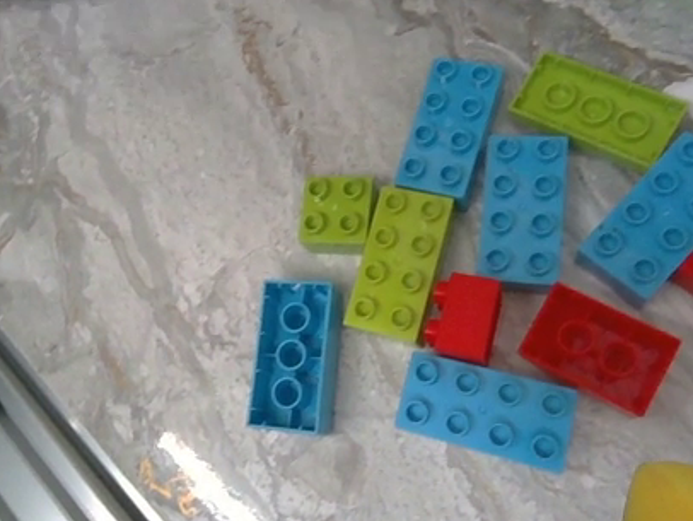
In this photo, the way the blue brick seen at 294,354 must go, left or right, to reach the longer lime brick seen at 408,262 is right.
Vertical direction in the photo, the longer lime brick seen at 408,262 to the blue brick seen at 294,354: down.
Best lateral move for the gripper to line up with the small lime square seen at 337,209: right.
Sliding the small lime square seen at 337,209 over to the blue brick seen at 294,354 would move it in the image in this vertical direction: down.
